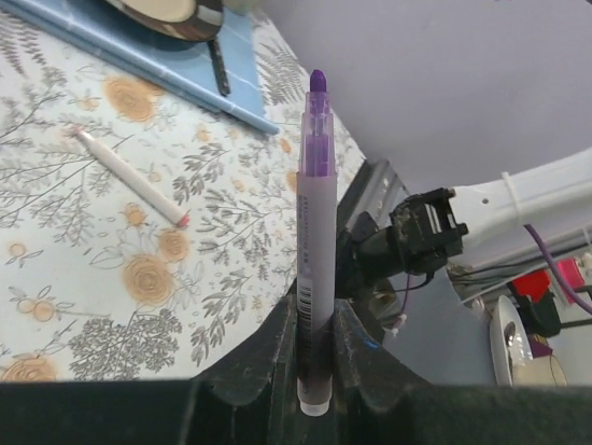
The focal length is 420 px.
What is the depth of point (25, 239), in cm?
26.8
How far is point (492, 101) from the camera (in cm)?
67.4
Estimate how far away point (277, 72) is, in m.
0.607
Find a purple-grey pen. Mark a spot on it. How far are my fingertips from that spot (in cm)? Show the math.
Where the fingertips would meet: at (314, 306), depth ≈ 14.9 cm
Purple-grey pen: at (316, 180), depth ≈ 11.3 cm
Ahead = object depth - fingertip depth = 11.3 - 14.9 = -3.6 cm
Right of the fingertips ≈ 0.1 cm
Down from the fingertips ≈ -3.8 cm
Distance = √(ahead² + right² + down²) = √((-3.6)² + 0.1² + (-3.8)²) = 5.2 cm
